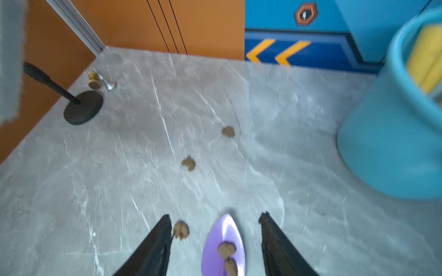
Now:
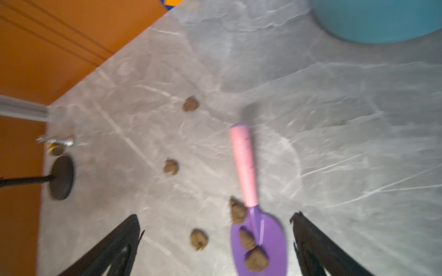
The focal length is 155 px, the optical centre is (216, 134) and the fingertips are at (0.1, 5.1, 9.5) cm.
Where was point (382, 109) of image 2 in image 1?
[348, 221]
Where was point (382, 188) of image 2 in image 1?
[327, 272]
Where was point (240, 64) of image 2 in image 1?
[276, 131]
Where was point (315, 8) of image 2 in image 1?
[338, 134]
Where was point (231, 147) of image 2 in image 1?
[242, 180]
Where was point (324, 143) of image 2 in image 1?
[305, 220]
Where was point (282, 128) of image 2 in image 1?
[283, 191]
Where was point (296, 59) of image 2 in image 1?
[313, 155]
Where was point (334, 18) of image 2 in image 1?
[346, 149]
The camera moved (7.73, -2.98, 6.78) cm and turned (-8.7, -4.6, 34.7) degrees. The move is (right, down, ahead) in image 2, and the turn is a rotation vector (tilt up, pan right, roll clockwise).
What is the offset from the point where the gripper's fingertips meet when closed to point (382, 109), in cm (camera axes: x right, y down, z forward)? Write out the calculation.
Same point in image 1: (348, 221)
Lens distortion: small
Without the rotation = (348, 221) rotated by (8.7, 4.6, -34.7) degrees = (387, 103)
Parallax in y = 103 - 109 = -6 px, too small to triangulate
Depth ≈ 17.1 cm
Right of the camera ≈ 18.4 cm
Down from the camera ≈ -2.6 cm
From the fingertips = (right, down, depth) - fingertips = (18.4, -2.6, 17.1) - (0.1, 5.1, 9.5) = (18.3, -7.7, 7.6) cm
Between the fingers? no
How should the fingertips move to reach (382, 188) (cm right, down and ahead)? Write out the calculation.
Same point in image 1: (327, 272)
Lens distortion: small, but non-square pixels can throw off triangulation
Depth ≈ 16.3 cm
Right of the camera ≈ 17.5 cm
Down from the camera ≈ 5.3 cm
From the fingertips = (right, down, depth) - fingertips = (17.5, 5.3, 16.3) - (0.1, 5.1, 9.5) = (17.4, 0.2, 6.8) cm
Between the fingers? no
